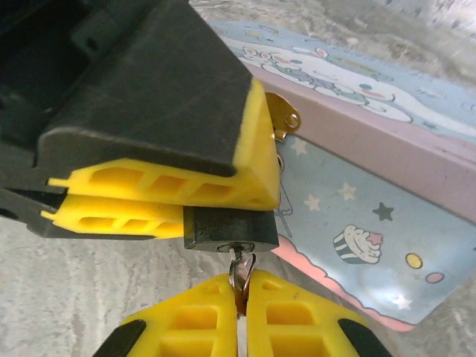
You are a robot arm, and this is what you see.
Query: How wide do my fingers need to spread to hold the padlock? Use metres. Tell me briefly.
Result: Looks like 0.012 metres.
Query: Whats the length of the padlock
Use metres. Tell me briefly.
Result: Looks like 0.028 metres.
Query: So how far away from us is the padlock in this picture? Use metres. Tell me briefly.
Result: It's about 0.084 metres away.
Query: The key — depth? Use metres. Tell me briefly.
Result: It's 0.086 metres away.
